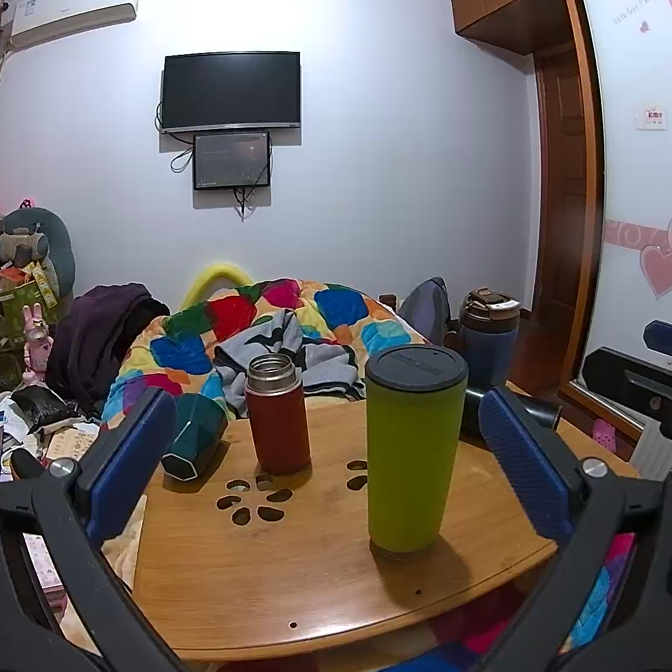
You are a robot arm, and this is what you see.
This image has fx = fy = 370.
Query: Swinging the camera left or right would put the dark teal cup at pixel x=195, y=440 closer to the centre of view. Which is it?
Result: left
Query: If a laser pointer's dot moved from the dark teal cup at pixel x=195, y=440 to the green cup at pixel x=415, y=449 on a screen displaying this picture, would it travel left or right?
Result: right
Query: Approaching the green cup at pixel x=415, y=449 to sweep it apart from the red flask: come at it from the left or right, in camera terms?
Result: left
